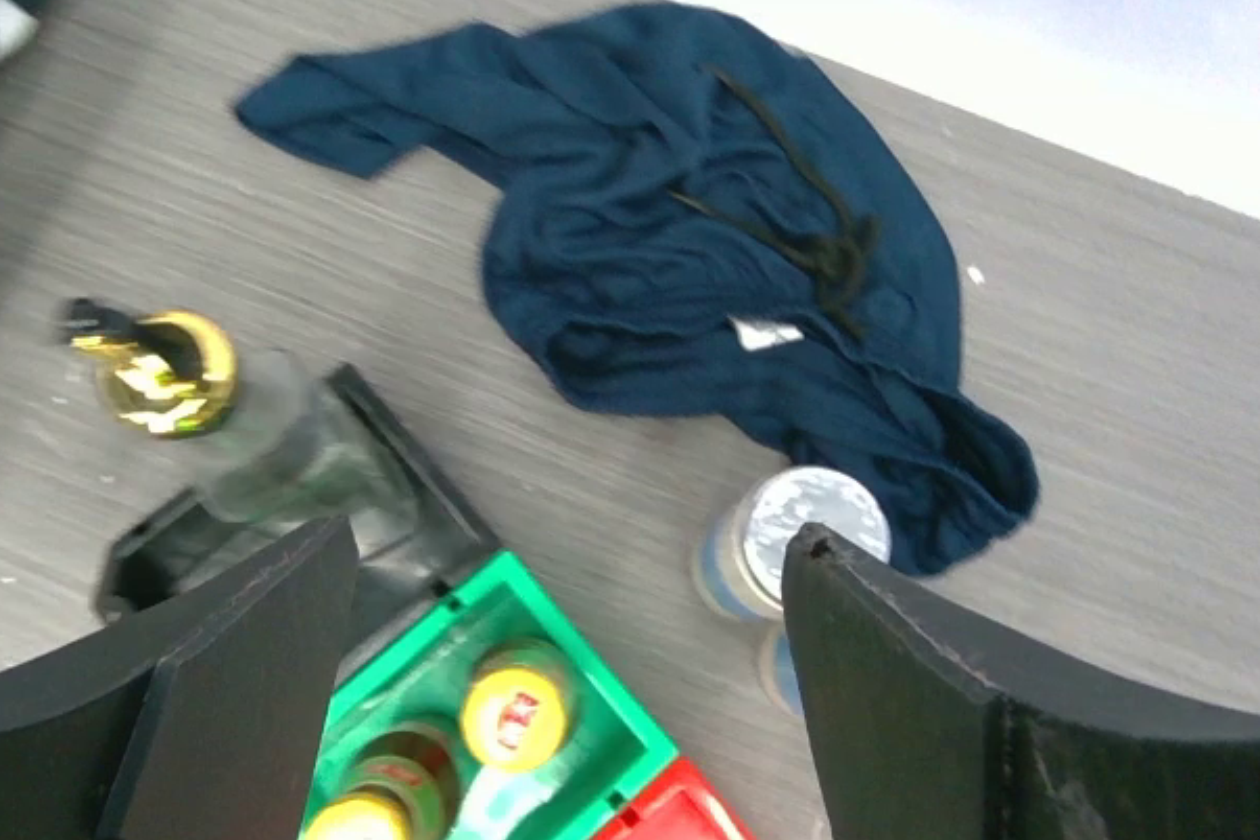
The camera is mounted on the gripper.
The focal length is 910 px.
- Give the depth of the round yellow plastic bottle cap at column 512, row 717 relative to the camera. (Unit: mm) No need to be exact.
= 295
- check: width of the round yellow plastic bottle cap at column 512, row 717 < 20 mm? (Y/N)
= N.
